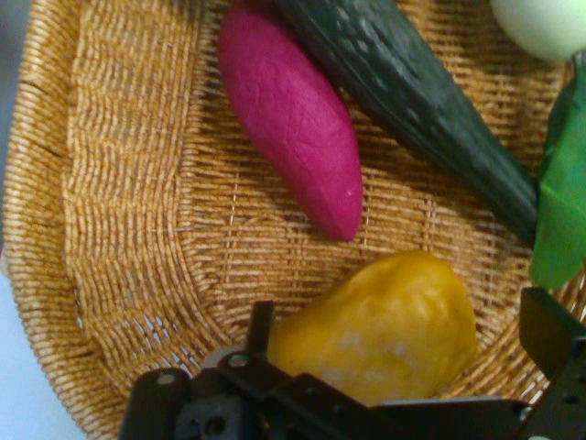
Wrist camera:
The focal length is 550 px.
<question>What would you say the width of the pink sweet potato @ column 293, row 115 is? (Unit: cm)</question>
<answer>Roughly 3.7 centimetres.</answer>
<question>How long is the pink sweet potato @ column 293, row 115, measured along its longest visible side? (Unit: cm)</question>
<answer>Roughly 9.3 centimetres.</answer>
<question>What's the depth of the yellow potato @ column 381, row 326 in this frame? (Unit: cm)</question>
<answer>Roughly 20.1 centimetres.</answer>
